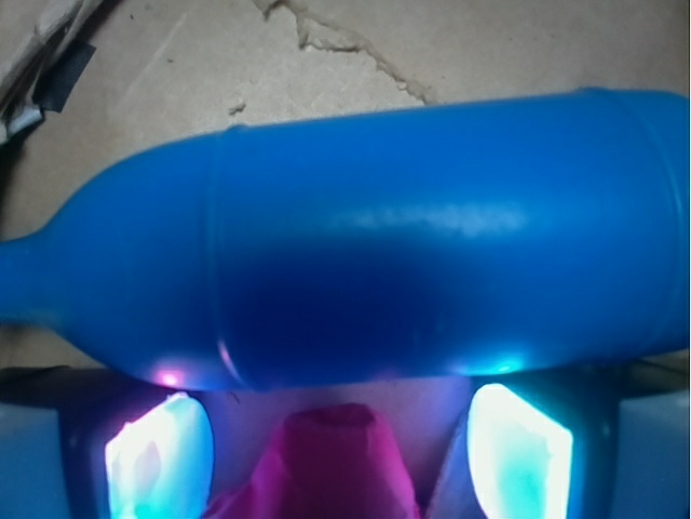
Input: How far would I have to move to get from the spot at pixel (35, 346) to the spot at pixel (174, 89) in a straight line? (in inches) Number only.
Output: 2.3
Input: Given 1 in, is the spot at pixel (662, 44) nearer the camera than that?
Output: No.
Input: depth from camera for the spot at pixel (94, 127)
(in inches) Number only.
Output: 2.4
